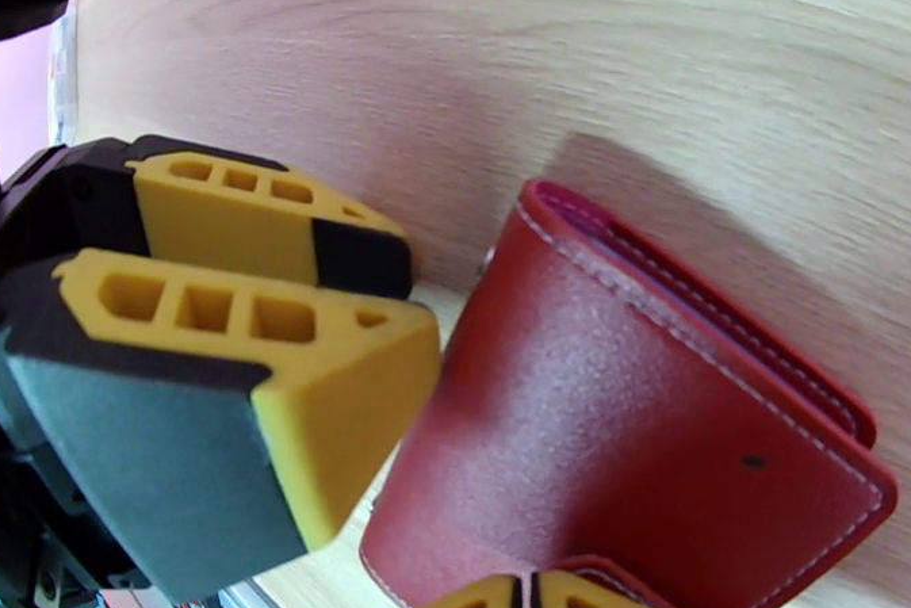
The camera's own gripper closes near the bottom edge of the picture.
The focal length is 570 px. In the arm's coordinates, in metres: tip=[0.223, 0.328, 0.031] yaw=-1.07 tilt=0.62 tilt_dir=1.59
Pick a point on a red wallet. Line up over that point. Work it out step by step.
Red wallet: pixel (619, 431)
Going straight down, the gripper lands at: (597, 527)
Offset right in the image ≈ 0.011 m
Offset up in the image ≈ 0.032 m
Image right, in the arm's axes = (cos(yaw), sin(yaw)) = (cos(-1.07), sin(-1.07)) = (0.480, -0.877)
Image up, in the arm's axes = (-sin(yaw), cos(yaw)) = (0.877, 0.480)
Move = offset right × image right + offset up × image up = 0.011 × (0.480, -0.877) + 0.032 × (0.877, 0.480) = (0.033, 0.006) m
New position = tip + move = (0.223, 0.328) + (0.033, 0.006) = (0.256, 0.334) m
Distance to move = √(0.033² + 0.006²) = 0.034 m
Lined up before moving (within 0.02 m)? 0.034 ≥ 0.02, so no
